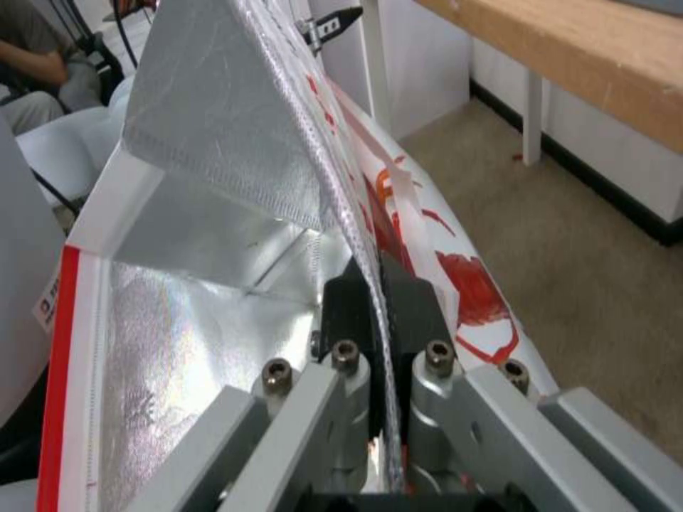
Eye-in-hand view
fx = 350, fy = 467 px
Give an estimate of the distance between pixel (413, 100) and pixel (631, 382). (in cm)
around 107.0cm
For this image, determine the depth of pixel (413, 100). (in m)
around 1.478m
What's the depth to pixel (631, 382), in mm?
around 748mm
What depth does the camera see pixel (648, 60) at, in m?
around 0.155m
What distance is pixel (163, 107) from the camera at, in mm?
around 190mm
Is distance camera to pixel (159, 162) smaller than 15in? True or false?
true
